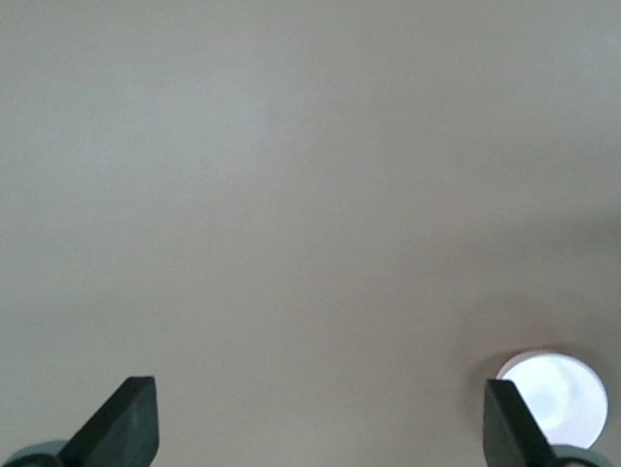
the pink bowl at (554,394) observed depth = 0.591 m
the pink bowl at (554,394)–the spot at pixel (397,282) distance = 0.210 m
the spot at pixel (397,282) range from camera = 0.601 m
depth reading for the spot at pixel (504,125) = 0.554 m
measured distance the spot at pixel (498,304) to the spot at pixel (159,126) = 0.413 m
